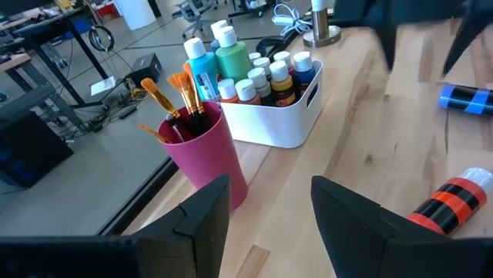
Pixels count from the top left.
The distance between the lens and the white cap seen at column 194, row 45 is 0.350 meters.
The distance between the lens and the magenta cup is 0.257 meters.
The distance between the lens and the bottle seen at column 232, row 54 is 0.346 meters.
